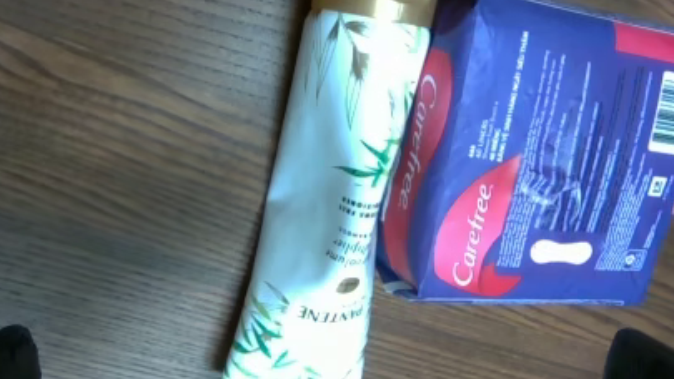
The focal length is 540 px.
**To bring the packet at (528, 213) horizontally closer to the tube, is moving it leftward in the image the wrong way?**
No.

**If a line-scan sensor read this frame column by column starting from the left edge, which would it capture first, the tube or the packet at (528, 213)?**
The tube.

